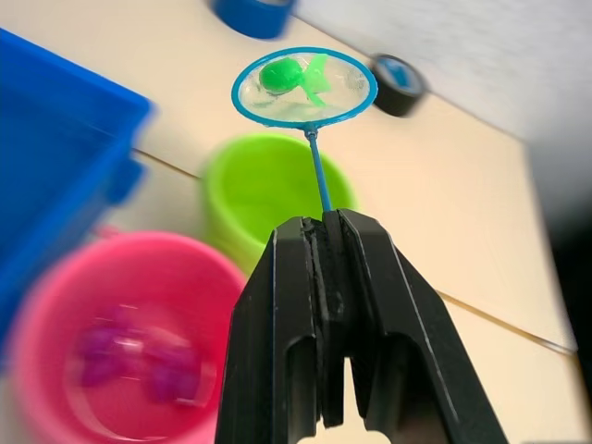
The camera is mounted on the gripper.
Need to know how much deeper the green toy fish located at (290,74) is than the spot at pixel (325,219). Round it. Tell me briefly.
I'd say 11 centimeters.
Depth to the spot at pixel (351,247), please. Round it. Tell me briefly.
It's roughly 7 centimeters from the lens.
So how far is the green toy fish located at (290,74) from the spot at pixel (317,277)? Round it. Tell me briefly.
Best guess: 16 centimeters.
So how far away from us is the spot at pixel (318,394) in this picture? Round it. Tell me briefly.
Its depth is about 6 centimeters.
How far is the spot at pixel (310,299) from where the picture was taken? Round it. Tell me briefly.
Roughly 6 centimeters.
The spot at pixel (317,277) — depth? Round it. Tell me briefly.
The spot at pixel (317,277) sits about 7 centimeters away.
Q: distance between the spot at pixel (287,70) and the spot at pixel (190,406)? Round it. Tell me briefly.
Somewhere around 20 centimeters.
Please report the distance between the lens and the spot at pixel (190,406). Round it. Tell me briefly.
Its depth is about 21 centimeters.
